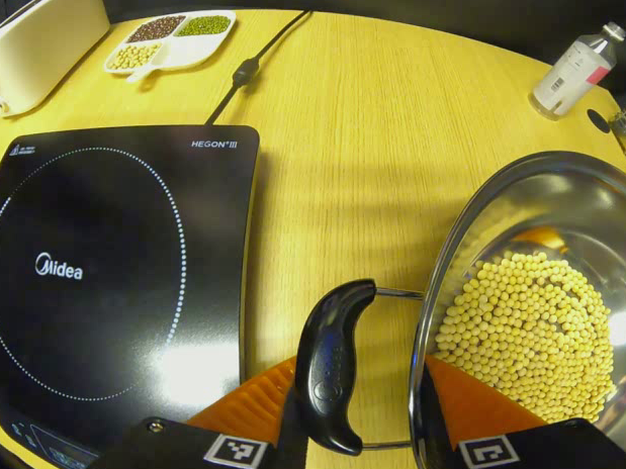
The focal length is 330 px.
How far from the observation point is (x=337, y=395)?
0.106 m

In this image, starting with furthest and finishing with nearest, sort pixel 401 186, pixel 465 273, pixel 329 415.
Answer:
pixel 401 186 → pixel 465 273 → pixel 329 415

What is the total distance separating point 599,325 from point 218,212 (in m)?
0.302

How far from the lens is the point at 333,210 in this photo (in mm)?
256

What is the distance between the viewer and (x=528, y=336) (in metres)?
0.169

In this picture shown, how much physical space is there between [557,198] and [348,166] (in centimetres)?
17.5

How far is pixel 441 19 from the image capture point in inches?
14.17

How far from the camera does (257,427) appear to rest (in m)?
0.086

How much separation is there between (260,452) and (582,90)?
47.6 cm

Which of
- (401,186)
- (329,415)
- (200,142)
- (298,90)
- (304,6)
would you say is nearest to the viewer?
(329,415)

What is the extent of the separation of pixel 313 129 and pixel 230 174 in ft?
0.382

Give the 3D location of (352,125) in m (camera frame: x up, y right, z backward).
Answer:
(0.118, 0.035, -0.292)

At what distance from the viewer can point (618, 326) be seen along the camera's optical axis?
16.7cm

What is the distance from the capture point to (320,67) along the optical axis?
1.072 feet

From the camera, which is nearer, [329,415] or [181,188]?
[329,415]

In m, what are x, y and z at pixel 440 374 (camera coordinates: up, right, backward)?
(-0.066, 0.049, -0.113)

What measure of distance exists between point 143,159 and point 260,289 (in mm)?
139

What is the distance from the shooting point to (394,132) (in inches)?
11.54

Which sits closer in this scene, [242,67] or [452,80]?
[242,67]

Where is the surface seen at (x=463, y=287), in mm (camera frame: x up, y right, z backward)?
(-39, 93, -183)

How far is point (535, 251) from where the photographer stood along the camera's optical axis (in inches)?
7.51

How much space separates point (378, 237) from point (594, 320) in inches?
7.84
